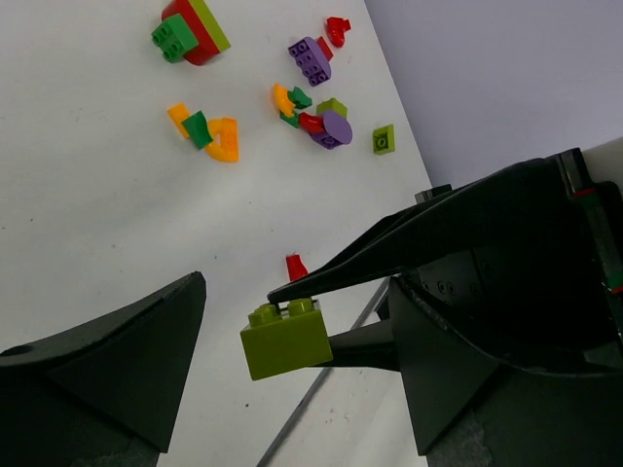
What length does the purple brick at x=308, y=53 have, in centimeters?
6.2 cm

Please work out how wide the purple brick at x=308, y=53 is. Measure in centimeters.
3.5 cm

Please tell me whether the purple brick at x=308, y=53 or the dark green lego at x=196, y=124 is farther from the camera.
the purple brick

